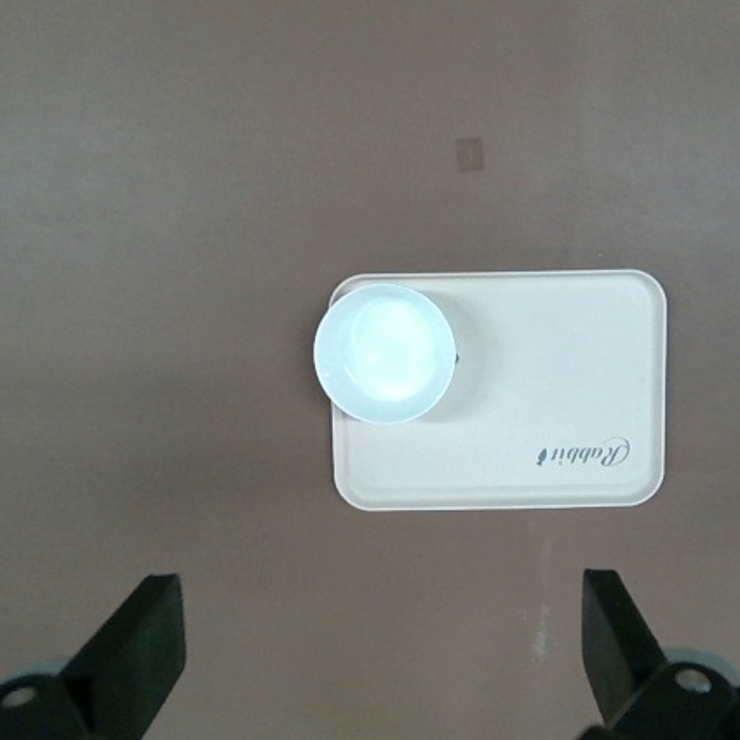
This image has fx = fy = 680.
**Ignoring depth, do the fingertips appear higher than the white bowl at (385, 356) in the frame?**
No.

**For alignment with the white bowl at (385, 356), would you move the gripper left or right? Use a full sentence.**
To reach the white bowl at (385, 356), the hand has to go left.

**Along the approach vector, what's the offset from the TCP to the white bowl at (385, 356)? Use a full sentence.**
In the gripper's forward direction, the gap from the tips to the white bowl at (385, 356) measures 439 mm.

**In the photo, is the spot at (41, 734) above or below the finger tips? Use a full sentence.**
In the photo, the spot at (41, 734) is below the finger tips.

